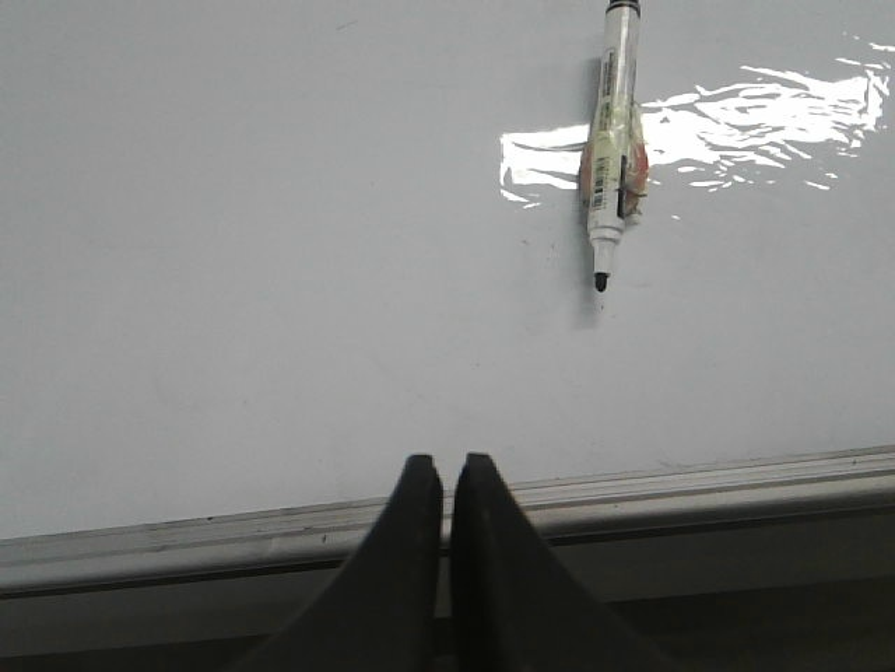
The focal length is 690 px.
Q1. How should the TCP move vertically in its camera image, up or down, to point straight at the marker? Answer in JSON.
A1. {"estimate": "up"}

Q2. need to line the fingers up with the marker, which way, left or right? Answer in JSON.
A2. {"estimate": "right"}

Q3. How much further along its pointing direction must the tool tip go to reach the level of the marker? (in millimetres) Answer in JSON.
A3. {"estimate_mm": 200}

